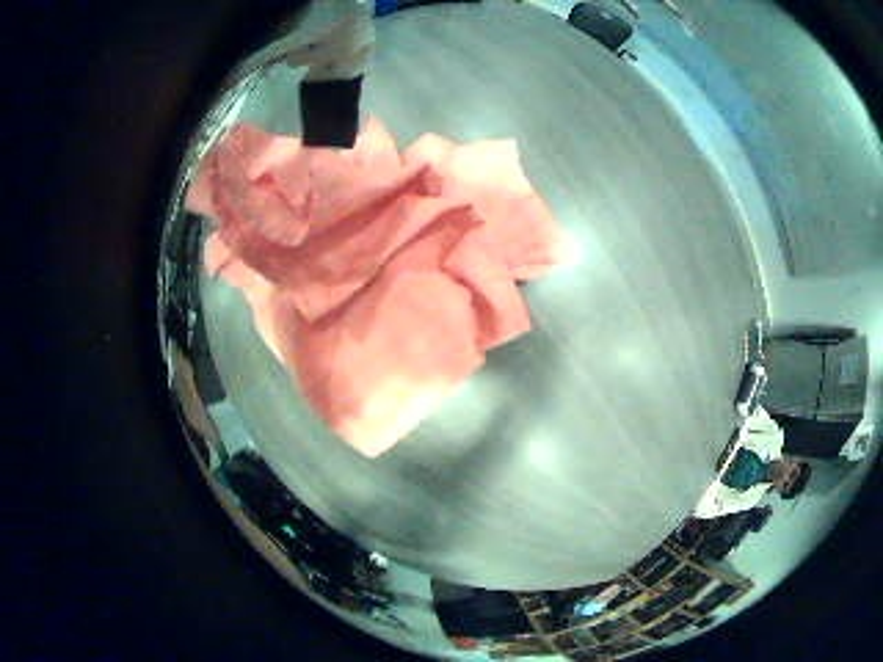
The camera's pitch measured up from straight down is 8°.
